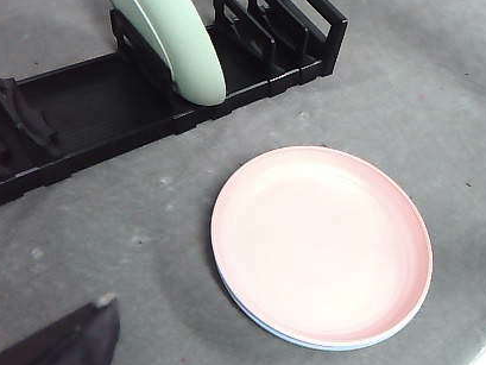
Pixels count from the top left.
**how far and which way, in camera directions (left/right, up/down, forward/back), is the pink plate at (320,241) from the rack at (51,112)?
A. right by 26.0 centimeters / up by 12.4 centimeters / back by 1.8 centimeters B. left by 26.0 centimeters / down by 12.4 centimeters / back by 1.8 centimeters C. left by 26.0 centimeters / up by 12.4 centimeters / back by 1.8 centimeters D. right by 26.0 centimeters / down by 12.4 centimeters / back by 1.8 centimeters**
D.

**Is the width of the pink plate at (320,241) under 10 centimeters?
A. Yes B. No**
B.

